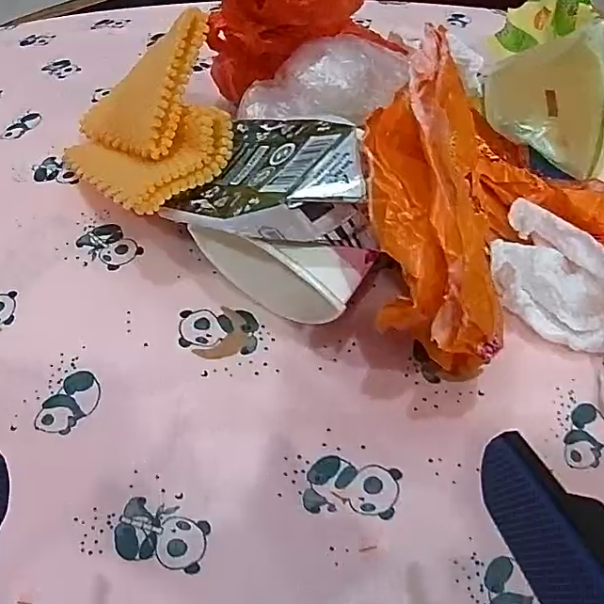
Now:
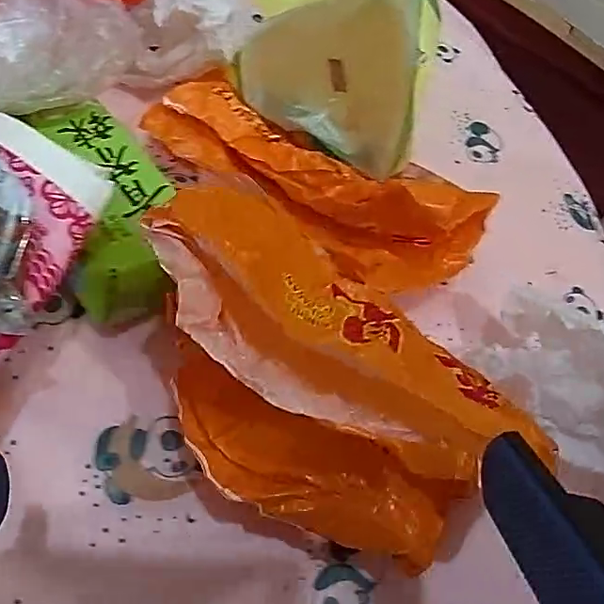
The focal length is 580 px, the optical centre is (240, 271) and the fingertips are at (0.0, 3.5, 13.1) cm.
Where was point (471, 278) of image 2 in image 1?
out of view
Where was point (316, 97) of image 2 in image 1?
[536, 119]
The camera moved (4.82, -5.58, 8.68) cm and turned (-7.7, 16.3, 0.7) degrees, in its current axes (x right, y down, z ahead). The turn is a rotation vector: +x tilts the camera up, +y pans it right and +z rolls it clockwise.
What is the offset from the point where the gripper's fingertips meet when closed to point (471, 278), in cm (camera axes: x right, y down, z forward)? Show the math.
Match in image 1: out of view, so can't triangulate
Depth by eye ≈ 23.3 cm
Right of the camera ≈ 9.9 cm
Down from the camera ≈ 0.3 cm
Offset = (right, down, depth) - fingertips = (9.9, 0.3, 23.3) - (0.0, 3.5, 13.1) = (9.9, -3.2, 10.2) cm
If I closed now, would that point be between the fingertips? no
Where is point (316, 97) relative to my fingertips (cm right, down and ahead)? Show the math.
Match in image 1: (536, 119)
Lens distortion: too large to triangulate
Depth by eye ≈ 23.2 cm
Right of the camera ≈ 3.2 cm
Down from the camera ≈ -7.2 cm
Offset = (right, down, depth) - fingertips = (3.2, -7.2, 23.2) - (0.0, 3.5, 13.1) = (3.2, -10.7, 10.1) cm
If I closed now, would that point be between the fingertips? no
